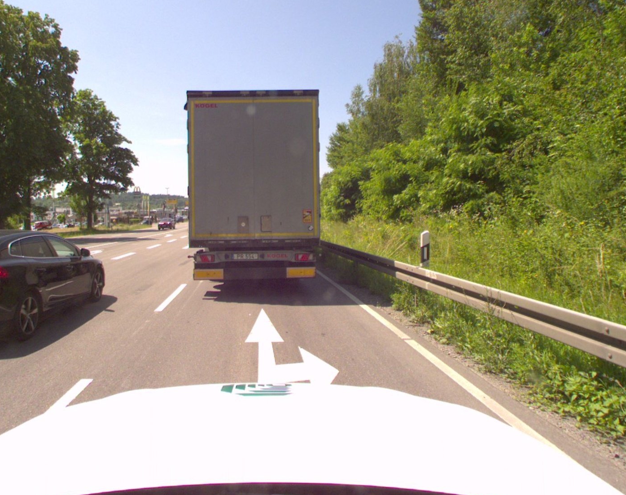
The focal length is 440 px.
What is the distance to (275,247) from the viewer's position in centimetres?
1096

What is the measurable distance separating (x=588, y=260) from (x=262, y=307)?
570 cm

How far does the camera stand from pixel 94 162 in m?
53.1

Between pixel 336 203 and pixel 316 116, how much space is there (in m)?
22.5

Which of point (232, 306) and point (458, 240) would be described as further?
point (458, 240)

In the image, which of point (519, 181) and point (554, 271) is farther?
point (519, 181)

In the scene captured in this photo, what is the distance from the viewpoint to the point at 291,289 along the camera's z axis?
29.4 feet

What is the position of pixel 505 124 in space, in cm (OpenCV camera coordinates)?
(593, -389, 1467)

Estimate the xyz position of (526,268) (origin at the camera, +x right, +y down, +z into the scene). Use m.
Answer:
(4.06, 0.37, 9.35)

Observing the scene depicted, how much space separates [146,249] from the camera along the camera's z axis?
20.6 meters

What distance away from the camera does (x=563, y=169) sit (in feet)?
39.3

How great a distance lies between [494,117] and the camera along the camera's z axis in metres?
14.4

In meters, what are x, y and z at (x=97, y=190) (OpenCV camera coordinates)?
(-29.57, -7.52, 54.99)

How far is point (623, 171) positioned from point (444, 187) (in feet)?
21.5

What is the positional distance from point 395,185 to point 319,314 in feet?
51.2

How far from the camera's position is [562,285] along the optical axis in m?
7.92

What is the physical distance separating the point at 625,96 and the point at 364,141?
27.7 m

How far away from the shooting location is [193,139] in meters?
8.07

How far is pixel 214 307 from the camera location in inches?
299

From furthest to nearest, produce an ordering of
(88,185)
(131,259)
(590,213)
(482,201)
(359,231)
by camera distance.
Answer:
(88,185) → (359,231) → (131,259) → (482,201) → (590,213)

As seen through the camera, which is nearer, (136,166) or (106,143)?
(106,143)

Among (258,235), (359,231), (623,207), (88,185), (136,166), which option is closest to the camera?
(258,235)

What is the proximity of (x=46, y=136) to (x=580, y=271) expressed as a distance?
33.9m
